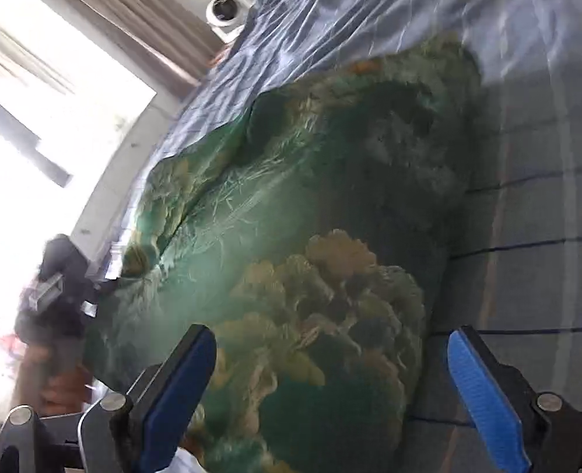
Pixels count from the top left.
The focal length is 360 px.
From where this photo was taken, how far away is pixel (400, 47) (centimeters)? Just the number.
38.1
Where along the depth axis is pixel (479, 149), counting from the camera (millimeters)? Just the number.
213
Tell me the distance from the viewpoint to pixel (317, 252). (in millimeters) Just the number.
168
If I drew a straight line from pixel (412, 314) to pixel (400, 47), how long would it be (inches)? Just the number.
14.0
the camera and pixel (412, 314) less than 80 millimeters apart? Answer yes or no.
No.
